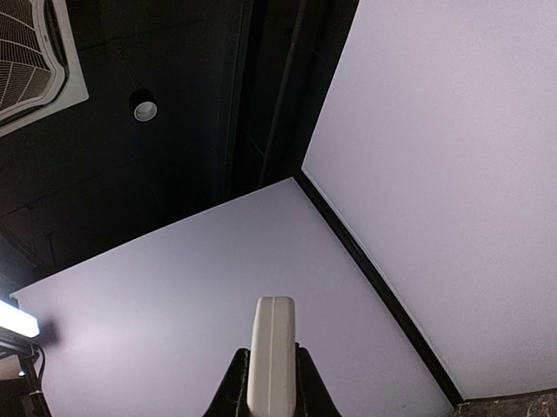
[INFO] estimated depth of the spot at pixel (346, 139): 0.8 m
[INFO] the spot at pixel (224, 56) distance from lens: 2.1 m
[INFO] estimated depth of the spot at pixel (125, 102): 2.1 m
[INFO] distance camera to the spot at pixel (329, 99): 0.8 m
